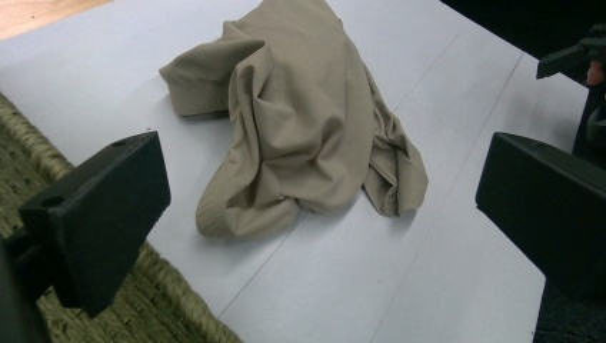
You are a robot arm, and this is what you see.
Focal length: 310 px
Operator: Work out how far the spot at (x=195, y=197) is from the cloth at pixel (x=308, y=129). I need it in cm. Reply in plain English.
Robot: I'd say 10.3cm.
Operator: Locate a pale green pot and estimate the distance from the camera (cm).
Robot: I can't spot any pale green pot.
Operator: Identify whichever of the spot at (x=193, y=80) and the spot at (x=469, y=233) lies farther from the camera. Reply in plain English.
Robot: The spot at (x=469, y=233).
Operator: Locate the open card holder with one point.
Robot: I can't see the open card holder here.
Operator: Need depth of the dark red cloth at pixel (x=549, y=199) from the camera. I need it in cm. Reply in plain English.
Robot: The camera can't see the dark red cloth from here.
